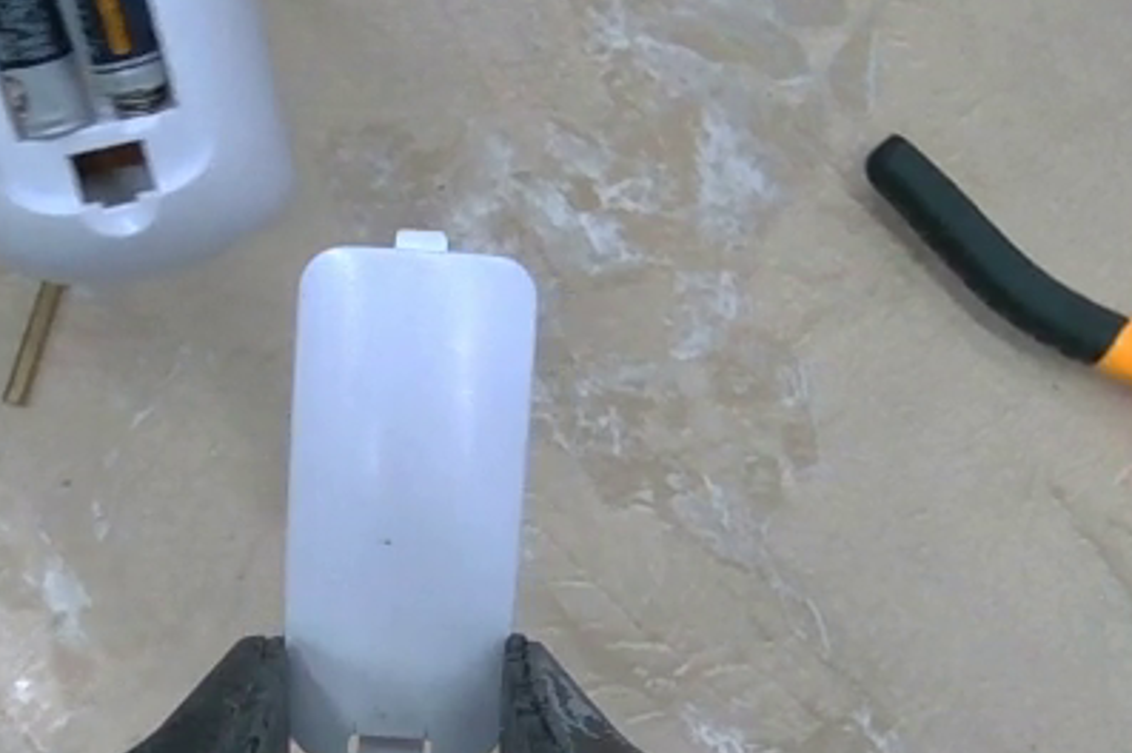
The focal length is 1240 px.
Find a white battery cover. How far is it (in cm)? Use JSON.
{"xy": [412, 466], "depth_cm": 14.1}
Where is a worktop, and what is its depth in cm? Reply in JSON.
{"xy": [953, 694], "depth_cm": 25.2}
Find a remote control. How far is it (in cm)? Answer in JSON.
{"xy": [198, 109], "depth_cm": 16.2}
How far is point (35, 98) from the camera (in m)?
0.16
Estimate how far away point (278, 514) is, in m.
0.27
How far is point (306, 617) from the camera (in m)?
0.14
